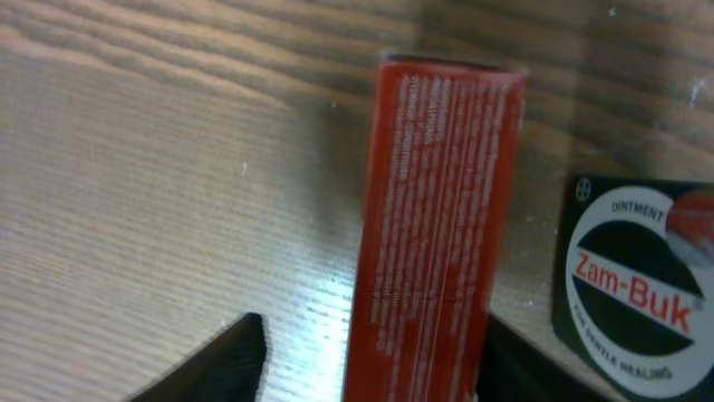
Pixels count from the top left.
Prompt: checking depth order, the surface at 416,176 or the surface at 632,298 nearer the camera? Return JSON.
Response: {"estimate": "surface at 416,176"}

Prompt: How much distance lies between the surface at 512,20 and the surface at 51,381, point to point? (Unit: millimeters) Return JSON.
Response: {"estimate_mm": 258}

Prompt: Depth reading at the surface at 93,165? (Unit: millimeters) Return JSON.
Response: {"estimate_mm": 158}

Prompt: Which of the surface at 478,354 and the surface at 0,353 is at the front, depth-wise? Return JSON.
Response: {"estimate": "surface at 478,354"}

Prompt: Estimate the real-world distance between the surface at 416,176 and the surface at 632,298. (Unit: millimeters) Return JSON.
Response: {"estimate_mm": 76}

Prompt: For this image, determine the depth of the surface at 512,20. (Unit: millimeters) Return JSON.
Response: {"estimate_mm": 130}

